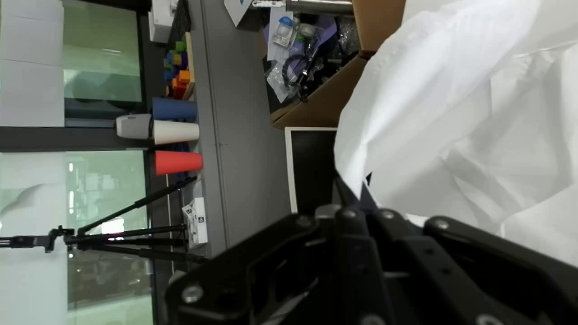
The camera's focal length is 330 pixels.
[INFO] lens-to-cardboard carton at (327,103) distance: 1093 mm.
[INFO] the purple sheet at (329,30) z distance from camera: 1025 mm.
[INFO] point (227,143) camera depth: 1193 mm.
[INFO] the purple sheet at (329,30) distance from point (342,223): 1008 mm.
